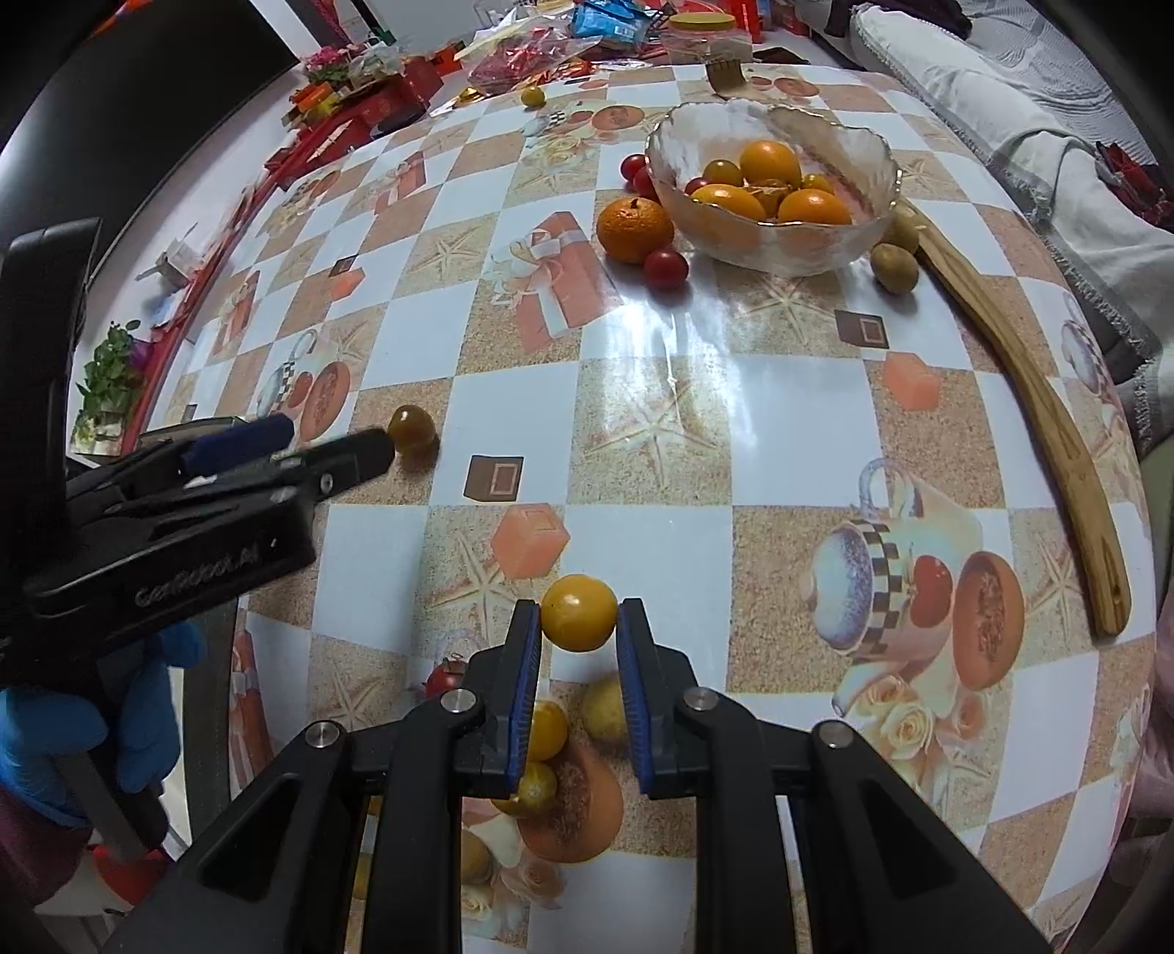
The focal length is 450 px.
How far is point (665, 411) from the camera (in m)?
0.174
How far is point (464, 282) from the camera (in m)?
0.230
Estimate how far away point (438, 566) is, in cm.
18.1
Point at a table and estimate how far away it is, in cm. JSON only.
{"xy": [660, 410], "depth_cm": 17.4}
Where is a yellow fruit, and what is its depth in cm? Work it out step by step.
Location: (579, 613)
Endpoints: (579, 574), (579, 653)
Size in pixels = 653 - 574 = 79 px
Real size ~ 2.1 cm
Depth = focal length * real size / size in pixels = 450 * 2.1 / 79 = 12.0 cm
